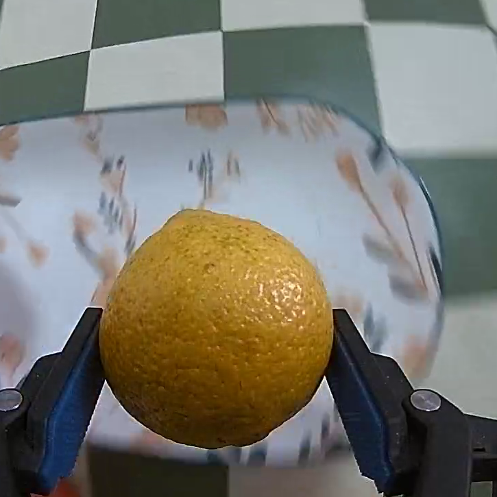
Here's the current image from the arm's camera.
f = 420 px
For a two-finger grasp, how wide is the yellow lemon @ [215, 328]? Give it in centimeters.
5.6
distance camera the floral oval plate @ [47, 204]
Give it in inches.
8.1
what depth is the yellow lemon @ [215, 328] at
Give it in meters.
0.087
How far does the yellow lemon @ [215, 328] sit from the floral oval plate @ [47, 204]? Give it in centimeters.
15.0
